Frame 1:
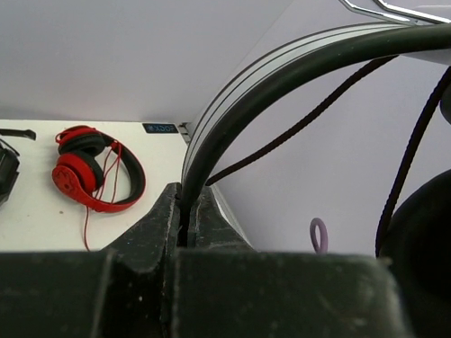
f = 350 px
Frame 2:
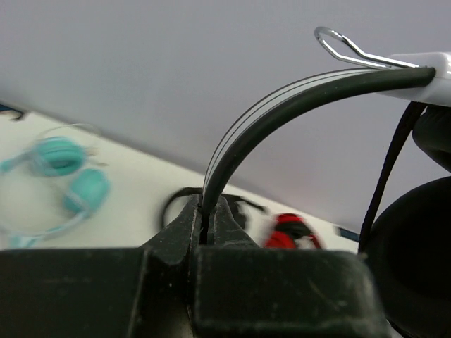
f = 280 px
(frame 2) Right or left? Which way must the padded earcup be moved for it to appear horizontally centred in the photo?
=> right
